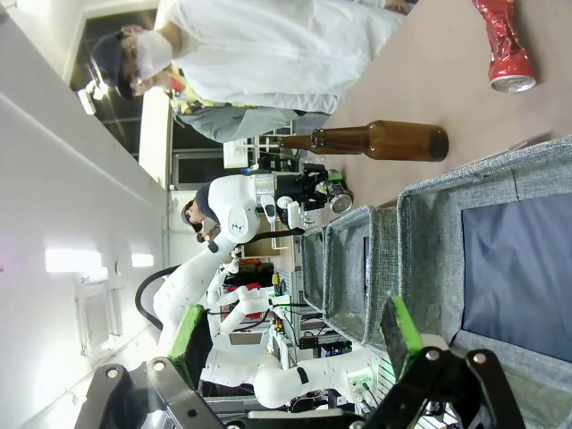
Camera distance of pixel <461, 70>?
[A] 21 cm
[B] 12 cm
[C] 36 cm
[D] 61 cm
C
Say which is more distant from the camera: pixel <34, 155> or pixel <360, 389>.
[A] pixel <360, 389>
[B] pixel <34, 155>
B
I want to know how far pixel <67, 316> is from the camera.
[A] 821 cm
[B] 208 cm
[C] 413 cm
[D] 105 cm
B
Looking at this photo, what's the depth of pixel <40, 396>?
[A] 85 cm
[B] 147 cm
B
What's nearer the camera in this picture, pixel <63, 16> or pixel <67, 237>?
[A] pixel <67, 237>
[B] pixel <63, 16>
A
